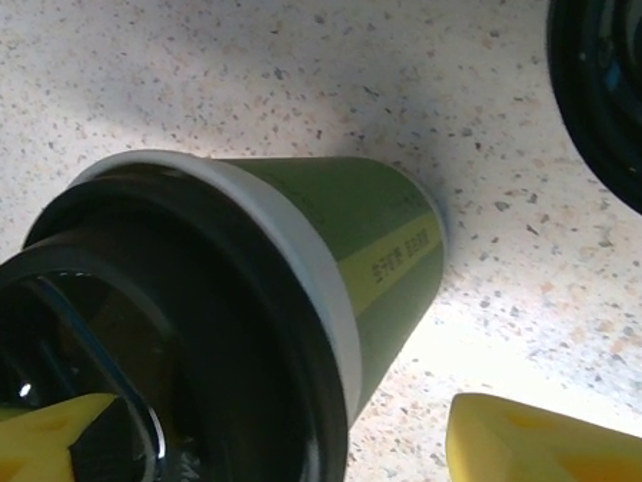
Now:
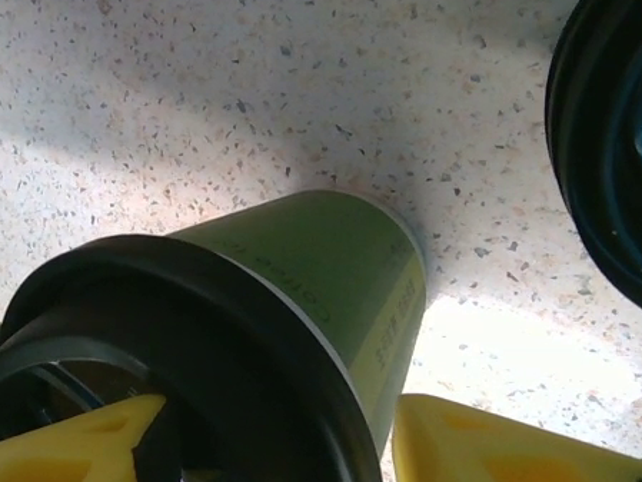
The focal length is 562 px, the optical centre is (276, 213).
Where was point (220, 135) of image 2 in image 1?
[259, 102]
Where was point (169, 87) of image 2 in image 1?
[214, 60]
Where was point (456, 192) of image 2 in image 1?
[477, 146]
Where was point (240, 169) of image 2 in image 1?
[276, 134]
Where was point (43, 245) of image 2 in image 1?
hidden
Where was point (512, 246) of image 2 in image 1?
[532, 199]
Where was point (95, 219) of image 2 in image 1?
hidden
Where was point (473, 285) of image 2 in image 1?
[494, 240]
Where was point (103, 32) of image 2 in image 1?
[159, 12]
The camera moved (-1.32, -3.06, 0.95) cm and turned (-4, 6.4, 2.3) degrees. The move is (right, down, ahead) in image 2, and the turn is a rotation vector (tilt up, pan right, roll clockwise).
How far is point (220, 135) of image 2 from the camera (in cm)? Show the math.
In image 1: (259, 102)
Lens distortion: small
Corrected for the turn = (259, 102) rotated by (4, -6.4, -2.3) degrees = (189, 61)
Disparity in y = 61 − 135 = -74 px
Pixels from centre = 61 − 213 = -152 px
Depth = (focal length × move down − pixels from centre × move ahead) ÷ disparity = (562 × (-3.06) − (-152) × 0.95) ÷ (-74) = (-1719.72 − (-144.4)) ÷ (-74) = -1575.32 ÷ (-74) = 21.3 cm
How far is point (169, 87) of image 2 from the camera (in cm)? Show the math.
In image 1: (214, 60)
Lens distortion: small
Corrected for the turn = (214, 60) rotated by (4, -6.4, -2.3) degrees = (140, 17)
Disparity in y = 17 − 87 = -70 px
Pixels from centre = 17 − 213 = -196 px
Depth = (focal length × move down − pixels from centre × move ahead) ÷ disparity = (562 × (-3.06) − (-196) × 0.95) ÷ (-70) = (-1719.72 − (-186.2)) ÷ (-70) = -1533.52 ÷ (-70) = 21.9 cm
